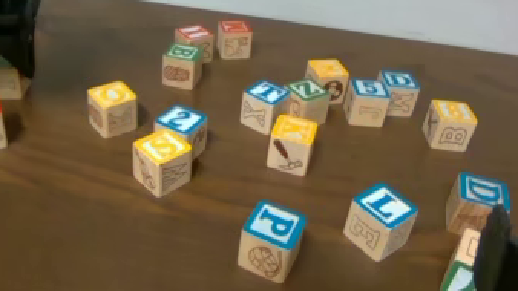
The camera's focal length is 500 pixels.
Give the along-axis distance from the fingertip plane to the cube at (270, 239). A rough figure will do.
about 6 inches
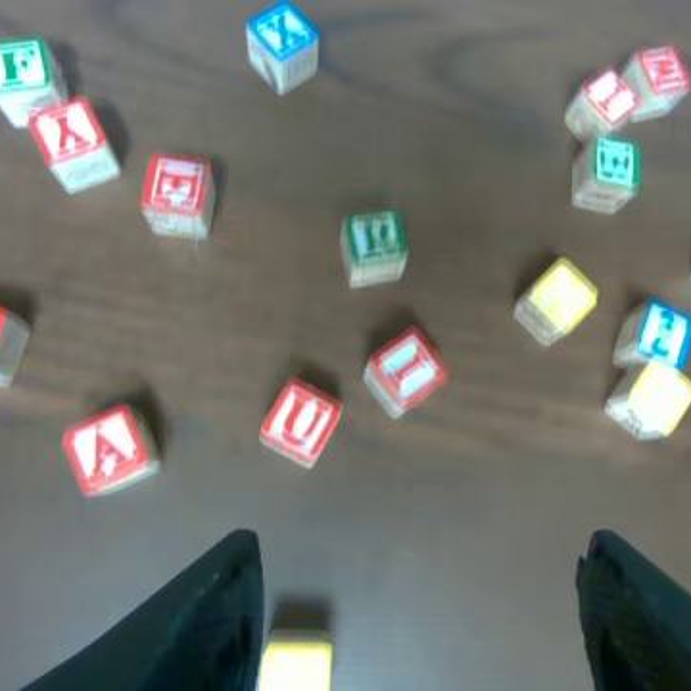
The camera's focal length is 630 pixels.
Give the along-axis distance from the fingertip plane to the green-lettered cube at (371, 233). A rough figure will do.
about 10 inches
